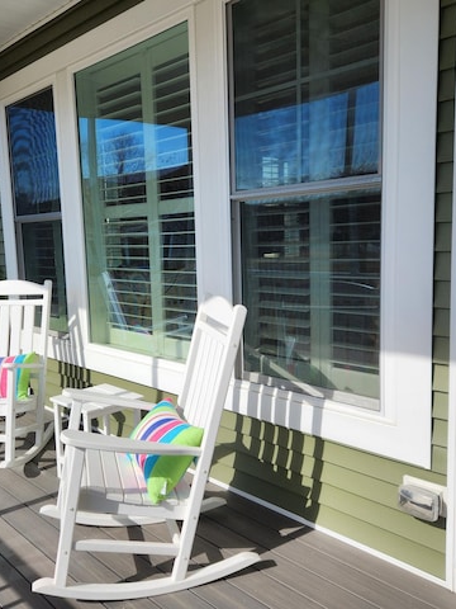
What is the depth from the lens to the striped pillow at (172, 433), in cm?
205.3
